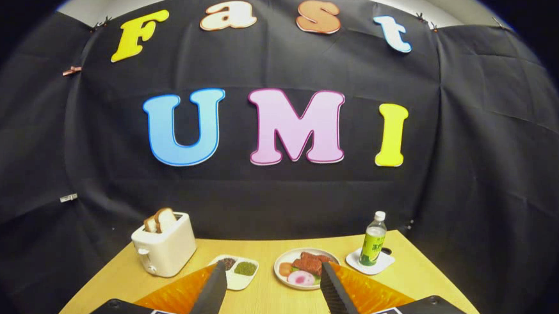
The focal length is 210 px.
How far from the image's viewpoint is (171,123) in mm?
708

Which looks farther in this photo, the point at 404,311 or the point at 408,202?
the point at 408,202

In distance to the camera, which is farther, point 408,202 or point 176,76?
point 408,202

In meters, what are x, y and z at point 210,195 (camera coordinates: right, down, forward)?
(-0.266, 0.164, 0.763)

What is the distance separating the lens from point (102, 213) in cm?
71.1

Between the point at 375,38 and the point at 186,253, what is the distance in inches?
49.29

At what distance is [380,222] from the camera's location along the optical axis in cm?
50.7

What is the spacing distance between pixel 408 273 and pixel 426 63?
3.523 feet

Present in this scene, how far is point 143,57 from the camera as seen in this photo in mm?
645

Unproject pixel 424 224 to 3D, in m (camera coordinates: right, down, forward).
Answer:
(0.763, 0.372, 0.845)

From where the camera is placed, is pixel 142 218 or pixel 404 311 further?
pixel 142 218

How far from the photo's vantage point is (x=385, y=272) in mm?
485

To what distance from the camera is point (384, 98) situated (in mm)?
775

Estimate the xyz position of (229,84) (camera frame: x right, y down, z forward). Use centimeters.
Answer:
(-17.8, -31.0, 71.0)

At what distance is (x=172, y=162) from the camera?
72.9 cm

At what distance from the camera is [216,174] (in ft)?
2.47

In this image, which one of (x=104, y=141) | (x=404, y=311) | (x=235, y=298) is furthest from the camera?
(x=104, y=141)

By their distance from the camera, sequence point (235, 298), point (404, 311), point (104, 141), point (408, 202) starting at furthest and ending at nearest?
point (408, 202) → point (104, 141) → point (235, 298) → point (404, 311)

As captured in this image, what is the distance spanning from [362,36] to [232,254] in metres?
1.14

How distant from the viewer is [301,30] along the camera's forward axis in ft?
2.30

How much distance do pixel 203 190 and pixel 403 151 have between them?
86.7 centimetres

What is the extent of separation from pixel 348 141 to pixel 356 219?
0.39 meters

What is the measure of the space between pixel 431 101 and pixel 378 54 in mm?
366
